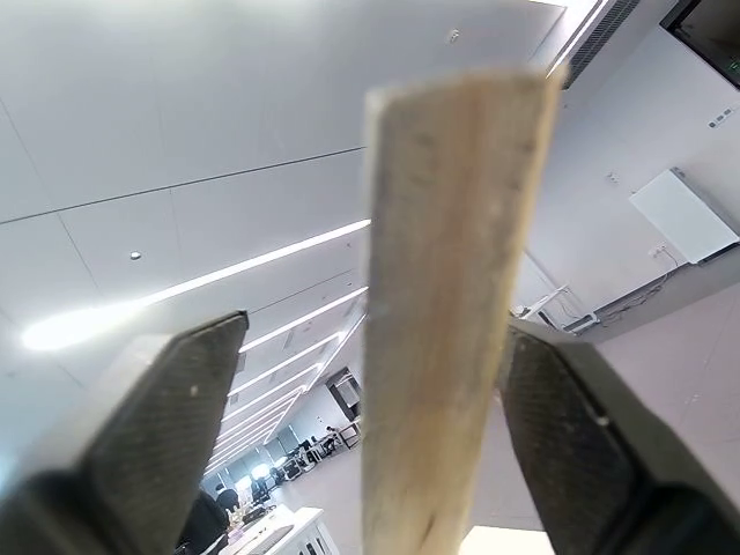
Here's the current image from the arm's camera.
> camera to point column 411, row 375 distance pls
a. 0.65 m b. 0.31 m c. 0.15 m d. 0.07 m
d. 0.07 m
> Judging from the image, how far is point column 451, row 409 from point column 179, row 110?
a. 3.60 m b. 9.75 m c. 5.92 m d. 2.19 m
d. 2.19 m
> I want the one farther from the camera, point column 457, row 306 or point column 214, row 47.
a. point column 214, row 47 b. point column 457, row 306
a. point column 214, row 47
